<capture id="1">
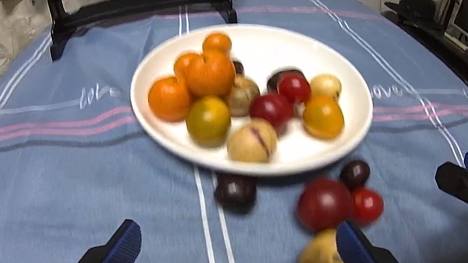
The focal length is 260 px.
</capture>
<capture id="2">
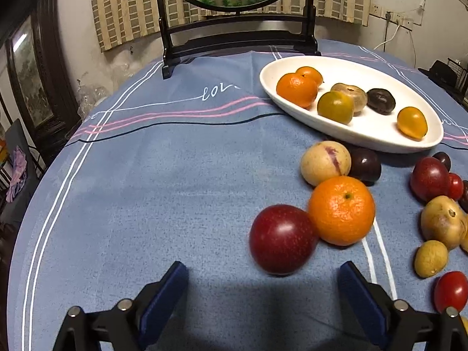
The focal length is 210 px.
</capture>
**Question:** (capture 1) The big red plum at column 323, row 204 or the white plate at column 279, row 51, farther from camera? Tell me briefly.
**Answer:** The white plate, by depth.

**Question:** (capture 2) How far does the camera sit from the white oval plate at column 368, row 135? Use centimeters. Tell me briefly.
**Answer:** Looks like 14.5 cm.

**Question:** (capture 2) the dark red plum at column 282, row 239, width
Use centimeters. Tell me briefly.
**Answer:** About 3.5 cm, judging by the image.

